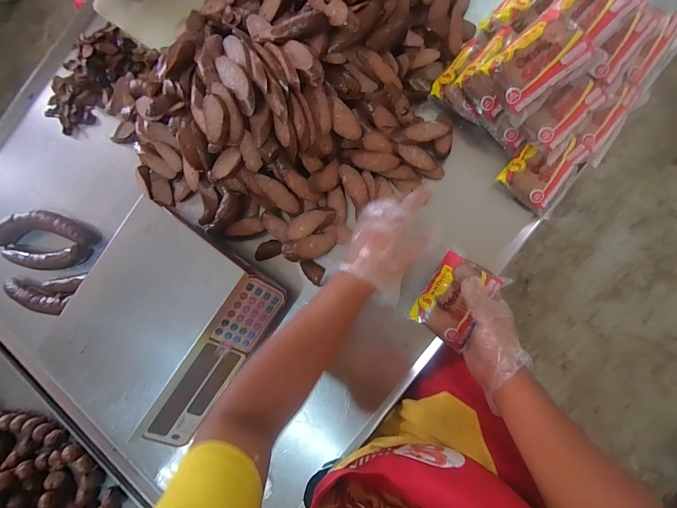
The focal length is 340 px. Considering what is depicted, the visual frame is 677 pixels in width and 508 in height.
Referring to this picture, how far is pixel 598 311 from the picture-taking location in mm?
1297

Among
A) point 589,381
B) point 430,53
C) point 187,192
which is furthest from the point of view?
point 589,381

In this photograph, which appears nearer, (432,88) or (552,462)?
(552,462)

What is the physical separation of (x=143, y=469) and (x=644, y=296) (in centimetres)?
171.0

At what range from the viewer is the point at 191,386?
0.589 m

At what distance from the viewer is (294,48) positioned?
53.8cm

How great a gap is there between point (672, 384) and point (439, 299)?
1330 millimetres

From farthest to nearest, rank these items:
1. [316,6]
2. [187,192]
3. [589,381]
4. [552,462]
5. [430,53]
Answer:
[589,381] > [187,192] > [430,53] > [316,6] > [552,462]

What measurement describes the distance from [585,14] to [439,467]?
671 millimetres

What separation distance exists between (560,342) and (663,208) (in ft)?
2.063

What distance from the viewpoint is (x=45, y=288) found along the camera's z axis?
700mm

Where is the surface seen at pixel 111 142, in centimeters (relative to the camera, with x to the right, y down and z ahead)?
(-49.9, -24.5, 74.5)

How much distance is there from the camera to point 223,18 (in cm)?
60.4

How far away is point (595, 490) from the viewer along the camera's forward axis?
36.5 cm

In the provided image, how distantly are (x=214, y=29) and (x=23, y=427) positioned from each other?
2.846 ft

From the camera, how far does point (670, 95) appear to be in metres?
1.221

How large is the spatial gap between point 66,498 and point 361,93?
3.031 feet

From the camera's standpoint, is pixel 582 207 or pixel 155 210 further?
pixel 582 207

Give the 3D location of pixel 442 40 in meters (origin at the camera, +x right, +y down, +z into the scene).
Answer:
(0.199, -0.406, 0.641)

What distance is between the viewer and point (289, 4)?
0.583 m

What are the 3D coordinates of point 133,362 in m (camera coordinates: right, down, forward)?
(-0.355, 0.188, 0.581)

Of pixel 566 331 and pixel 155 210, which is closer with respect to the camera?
pixel 155 210

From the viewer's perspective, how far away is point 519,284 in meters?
1.339
